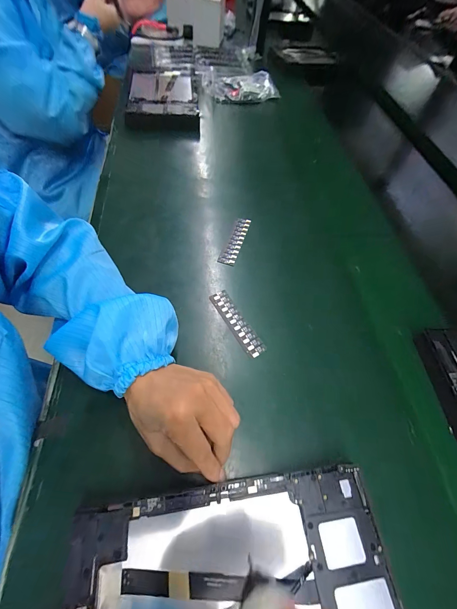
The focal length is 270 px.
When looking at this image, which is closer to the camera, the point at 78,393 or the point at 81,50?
the point at 78,393

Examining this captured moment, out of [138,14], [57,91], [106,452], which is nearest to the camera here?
[106,452]

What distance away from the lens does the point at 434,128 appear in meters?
0.918

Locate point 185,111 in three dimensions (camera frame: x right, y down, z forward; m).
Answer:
(-0.086, -0.381, 0.523)

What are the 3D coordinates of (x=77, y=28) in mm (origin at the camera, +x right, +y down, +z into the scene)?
(-276, -505, 485)

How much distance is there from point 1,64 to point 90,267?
436mm

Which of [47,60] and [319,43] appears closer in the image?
[47,60]

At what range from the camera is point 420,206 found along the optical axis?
39.17 inches

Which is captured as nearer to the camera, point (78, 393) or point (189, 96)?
point (78, 393)

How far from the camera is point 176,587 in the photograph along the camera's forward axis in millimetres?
194

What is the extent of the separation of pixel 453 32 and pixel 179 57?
102.6cm

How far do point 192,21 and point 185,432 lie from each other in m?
0.926

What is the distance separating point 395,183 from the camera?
3.096 ft

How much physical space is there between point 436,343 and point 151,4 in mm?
914

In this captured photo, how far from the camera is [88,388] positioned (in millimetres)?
281

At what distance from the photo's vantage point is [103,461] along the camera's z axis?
25.3 cm

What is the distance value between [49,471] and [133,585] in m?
0.120

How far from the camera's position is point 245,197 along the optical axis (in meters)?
0.500

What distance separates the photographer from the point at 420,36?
1015mm

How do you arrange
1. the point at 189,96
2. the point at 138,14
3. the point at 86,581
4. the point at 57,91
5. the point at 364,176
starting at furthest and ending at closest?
the point at 364,176 > the point at 138,14 > the point at 189,96 > the point at 57,91 > the point at 86,581

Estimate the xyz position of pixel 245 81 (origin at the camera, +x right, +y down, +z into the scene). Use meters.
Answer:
(0.038, -0.489, 0.581)

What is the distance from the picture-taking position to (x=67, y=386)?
0.279 m

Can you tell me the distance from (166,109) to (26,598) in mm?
709
